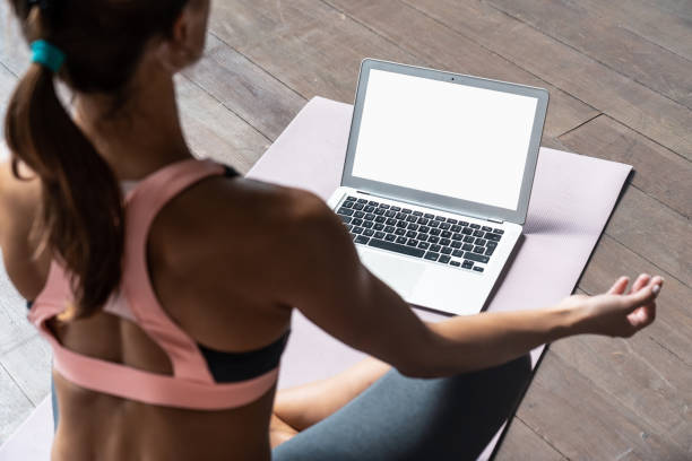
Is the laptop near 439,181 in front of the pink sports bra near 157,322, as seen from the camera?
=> No
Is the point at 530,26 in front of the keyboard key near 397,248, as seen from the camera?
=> No
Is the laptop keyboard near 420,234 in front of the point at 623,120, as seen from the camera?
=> Yes
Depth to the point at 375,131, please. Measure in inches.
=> Close to 91.9 inches.
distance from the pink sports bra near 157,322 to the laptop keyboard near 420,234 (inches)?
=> It's about 29.8 inches.
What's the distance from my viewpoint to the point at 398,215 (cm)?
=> 229.0 centimeters or so.
